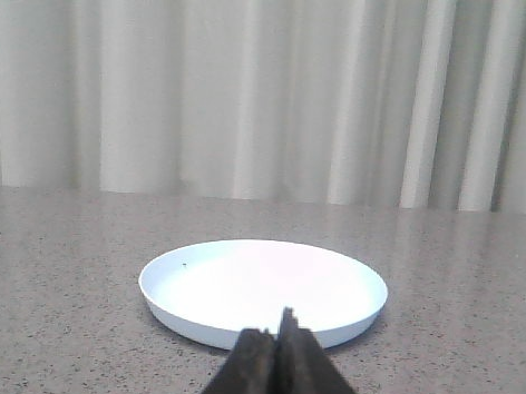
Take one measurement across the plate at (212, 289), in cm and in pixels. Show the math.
Physical size ≈ 17.6 cm
Opposite edges: (144, 295), (387, 292)
Size in pixels = √((387 - 144)² + (295 - 292)²) = 243 px
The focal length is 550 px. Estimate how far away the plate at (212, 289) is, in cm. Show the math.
Distance = focal length × physical size / size in pixels = 550 × 17.6 / 243 = 39.8 cm
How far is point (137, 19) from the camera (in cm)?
68.9
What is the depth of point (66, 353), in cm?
32.8
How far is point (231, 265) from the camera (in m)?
0.479
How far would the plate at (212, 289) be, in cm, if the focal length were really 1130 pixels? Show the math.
Distance = focal length × physical size / size in pixels = 1130 × 17.6 / 243 = 81.8 cm
